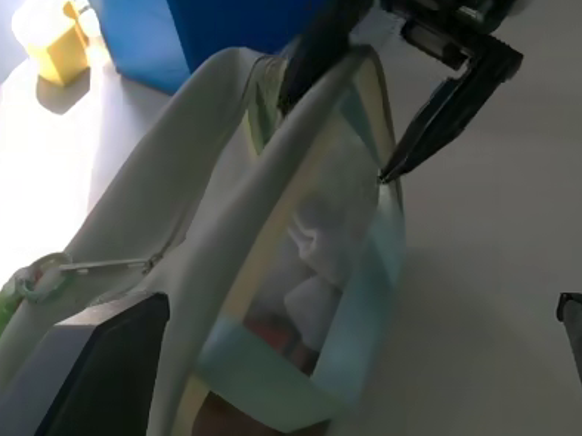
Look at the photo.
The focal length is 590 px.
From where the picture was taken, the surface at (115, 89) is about 622 millimeters away.
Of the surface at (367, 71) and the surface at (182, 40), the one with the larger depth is the surface at (182, 40).
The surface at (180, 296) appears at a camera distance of 193 millimeters.
